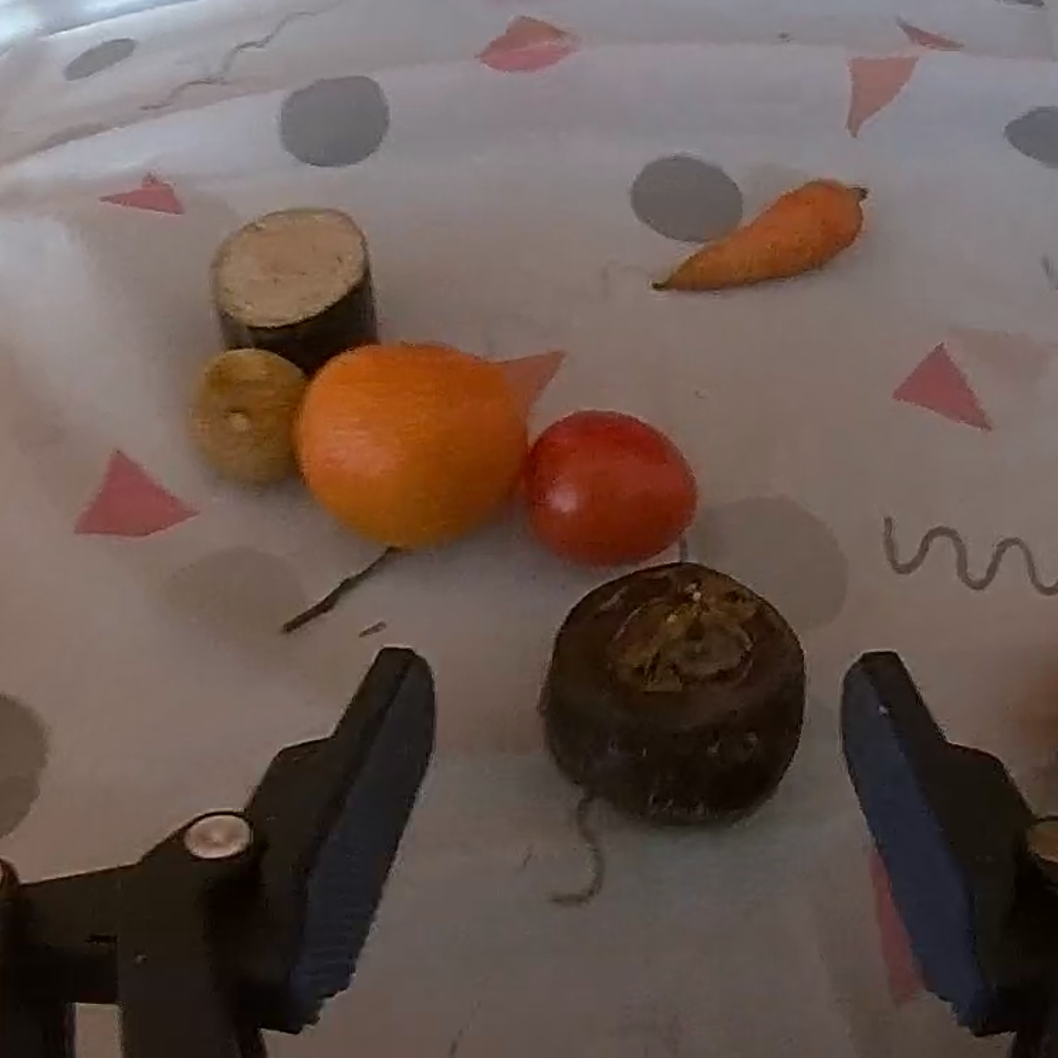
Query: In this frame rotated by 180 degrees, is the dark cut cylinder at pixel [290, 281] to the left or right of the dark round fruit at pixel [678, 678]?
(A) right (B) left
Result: A
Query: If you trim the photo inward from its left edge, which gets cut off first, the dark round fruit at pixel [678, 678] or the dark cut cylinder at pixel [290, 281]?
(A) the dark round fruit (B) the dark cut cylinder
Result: B
